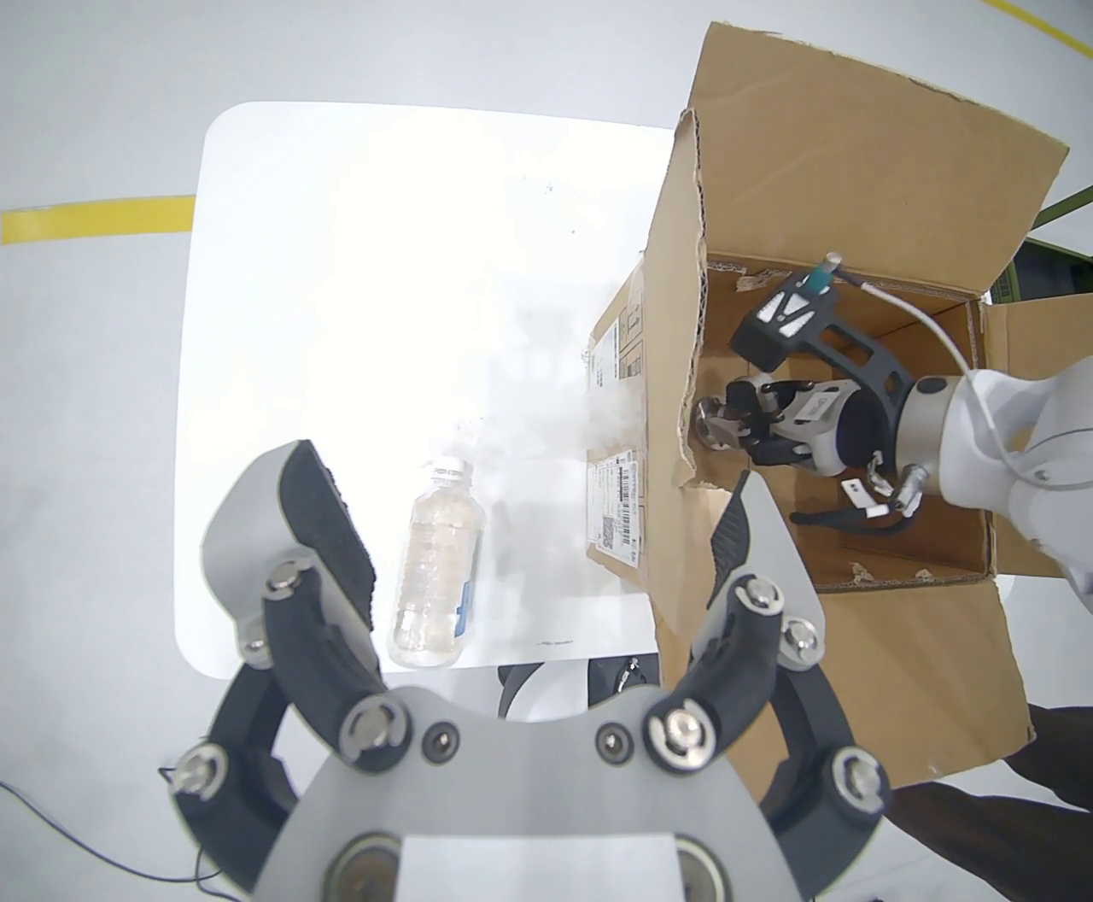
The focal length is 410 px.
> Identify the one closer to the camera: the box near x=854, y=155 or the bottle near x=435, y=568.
It looks like the box is nearer.
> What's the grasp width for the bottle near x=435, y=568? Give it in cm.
Something like 6.6 cm.
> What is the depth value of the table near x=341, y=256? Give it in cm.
Its depth is about 41.2 cm.
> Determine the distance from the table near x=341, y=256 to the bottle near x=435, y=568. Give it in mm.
I'd say 328 mm.
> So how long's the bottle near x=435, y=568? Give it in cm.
I'd guess 18.5 cm.
